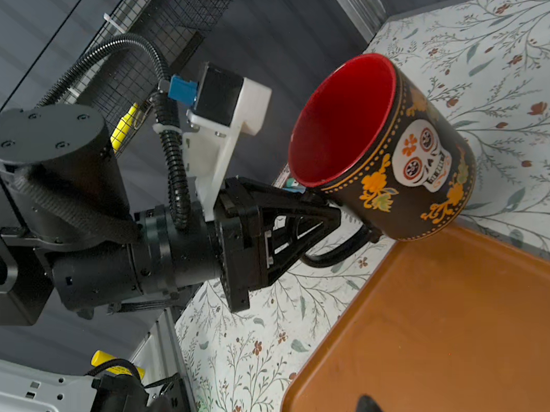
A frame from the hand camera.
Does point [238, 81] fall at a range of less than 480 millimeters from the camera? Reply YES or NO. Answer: YES
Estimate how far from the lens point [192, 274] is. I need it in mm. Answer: 238 millimeters
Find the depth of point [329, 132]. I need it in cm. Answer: 31.9 centimeters
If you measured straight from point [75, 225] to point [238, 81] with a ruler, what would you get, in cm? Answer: 12.4 centimeters
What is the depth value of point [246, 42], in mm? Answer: 695 millimeters
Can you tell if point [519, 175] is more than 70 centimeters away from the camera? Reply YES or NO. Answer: NO
